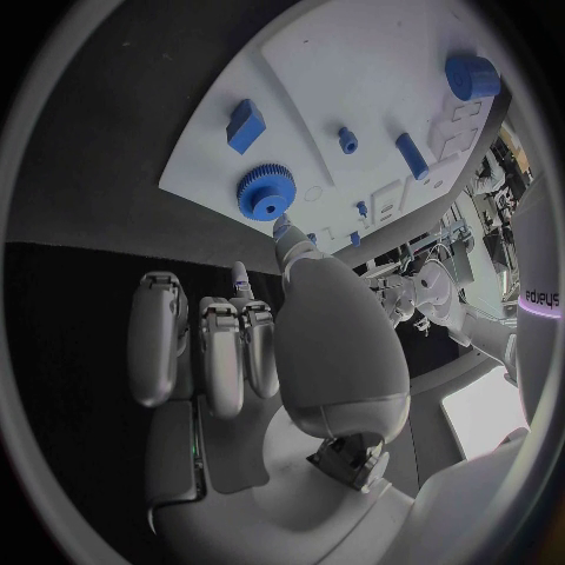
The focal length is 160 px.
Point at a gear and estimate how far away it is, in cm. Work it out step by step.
Pixel: (264, 190)
Endpoints: (266, 164), (266, 220)
Span in pixels = 220 - 164 = 56 px
Real span ≈ 4.7 cm
Depth = focal length * real span / span in pixels = 160 * 4.7 / 56 = 13.4 cm
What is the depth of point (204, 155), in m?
0.099
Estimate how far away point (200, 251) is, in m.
0.223
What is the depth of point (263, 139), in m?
0.103
